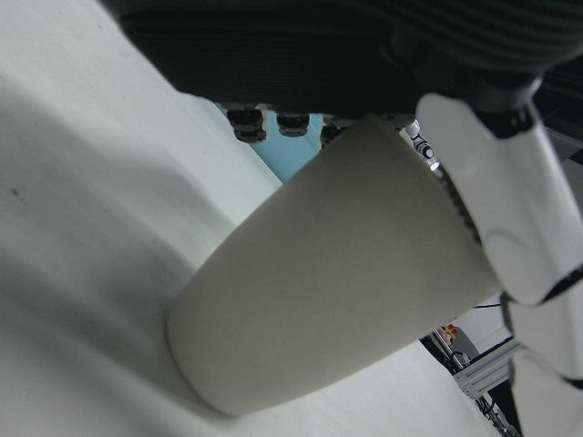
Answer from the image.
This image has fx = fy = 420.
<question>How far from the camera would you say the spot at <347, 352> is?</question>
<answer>119 millimetres</answer>
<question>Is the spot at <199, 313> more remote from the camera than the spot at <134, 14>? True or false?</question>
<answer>true</answer>
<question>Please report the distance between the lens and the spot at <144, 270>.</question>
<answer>171 millimetres</answer>
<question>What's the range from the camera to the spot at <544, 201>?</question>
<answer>71 millimetres</answer>
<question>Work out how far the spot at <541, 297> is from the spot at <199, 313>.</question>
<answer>100 millimetres</answer>
